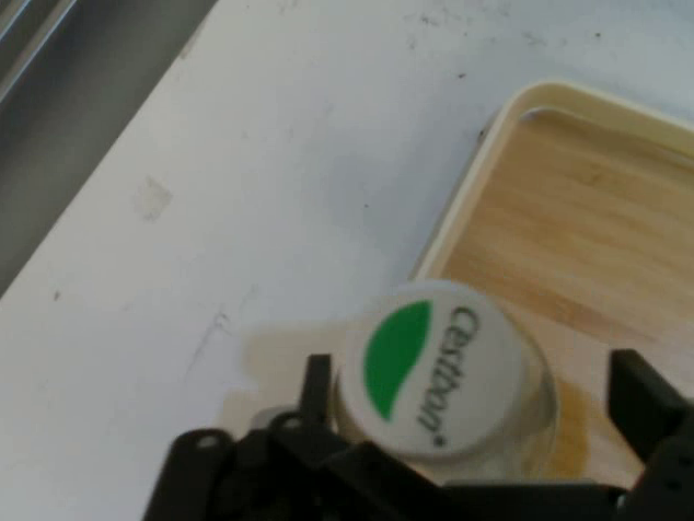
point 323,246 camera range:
32.7 centimeters
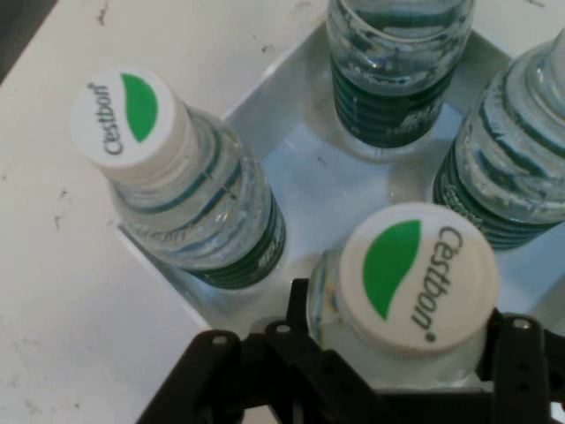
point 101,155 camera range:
15.0 centimeters
